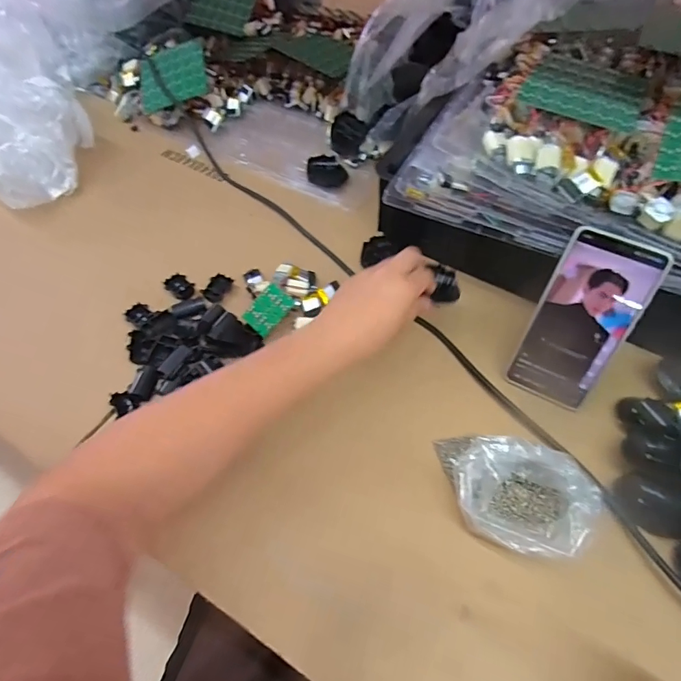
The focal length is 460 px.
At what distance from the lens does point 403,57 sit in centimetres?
71.5

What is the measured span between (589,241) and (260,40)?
0.720 metres

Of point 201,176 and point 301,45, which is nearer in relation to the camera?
point 201,176

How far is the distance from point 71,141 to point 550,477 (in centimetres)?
72.3

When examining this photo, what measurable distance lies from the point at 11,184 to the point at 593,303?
0.705 meters

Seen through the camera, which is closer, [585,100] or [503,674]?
[503,674]

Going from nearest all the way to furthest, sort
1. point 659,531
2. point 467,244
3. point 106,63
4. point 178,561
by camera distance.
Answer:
1. point 178,561
2. point 659,531
3. point 467,244
4. point 106,63

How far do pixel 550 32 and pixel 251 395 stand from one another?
53.1 cm

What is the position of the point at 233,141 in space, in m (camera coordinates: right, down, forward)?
(-0.169, -0.313, 0.717)

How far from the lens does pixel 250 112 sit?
0.761m

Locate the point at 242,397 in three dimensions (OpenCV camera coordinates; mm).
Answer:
(-82, 48, 382)

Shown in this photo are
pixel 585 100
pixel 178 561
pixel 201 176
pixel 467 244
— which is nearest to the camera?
pixel 178 561

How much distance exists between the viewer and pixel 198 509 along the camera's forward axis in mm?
356

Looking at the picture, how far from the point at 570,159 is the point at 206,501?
42.7 cm

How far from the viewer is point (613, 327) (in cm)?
41.1

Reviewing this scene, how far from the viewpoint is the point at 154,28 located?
78.7 centimetres

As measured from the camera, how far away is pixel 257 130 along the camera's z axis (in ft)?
2.410

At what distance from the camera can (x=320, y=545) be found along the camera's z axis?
0.395 meters

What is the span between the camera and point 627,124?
1.325 ft

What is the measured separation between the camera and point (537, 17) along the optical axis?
507mm

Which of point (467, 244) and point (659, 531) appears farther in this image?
point (467, 244)

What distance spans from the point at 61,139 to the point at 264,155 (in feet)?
0.897

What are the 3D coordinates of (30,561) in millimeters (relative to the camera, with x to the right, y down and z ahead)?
(-168, 120, 246)
